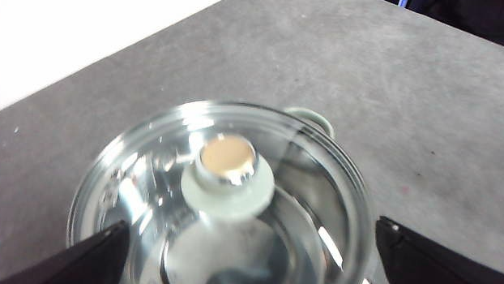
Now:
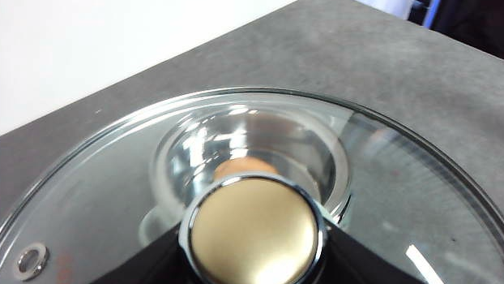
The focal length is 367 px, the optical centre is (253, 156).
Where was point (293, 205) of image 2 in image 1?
moved
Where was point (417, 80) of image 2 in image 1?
[410, 72]
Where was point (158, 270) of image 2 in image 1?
on the gripper
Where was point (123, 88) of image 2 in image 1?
[49, 95]
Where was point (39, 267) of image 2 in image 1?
out of view
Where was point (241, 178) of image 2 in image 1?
moved
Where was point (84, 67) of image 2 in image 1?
out of view
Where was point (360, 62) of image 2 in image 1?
[343, 53]
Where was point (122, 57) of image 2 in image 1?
[45, 56]
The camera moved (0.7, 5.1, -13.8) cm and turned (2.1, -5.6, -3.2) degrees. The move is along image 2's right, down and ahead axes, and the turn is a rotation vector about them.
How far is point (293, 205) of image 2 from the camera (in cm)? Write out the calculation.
Match in image 1: it moved, so can't triangulate
Depth ≈ 10.7 cm
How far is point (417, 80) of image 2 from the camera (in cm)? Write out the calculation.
Match in image 1: (410, 72)
Lens distortion: small
Without the rotation = (410, 72) rotated by (-2.1, 5.6, 3.2) degrees = (457, 93)
Disparity in x = 457 - 417 = 40 px
Pixels from centre = 457 - 253 = 204 px
Depth = (focal length * move right - pixels from centre * move ahead) / disparity = (367 * 0.7 - 204 * (-13.8)) / 40 = (256.9 - (-2815.2)) / 40 = 3072.1 / 40 = 76.8 cm
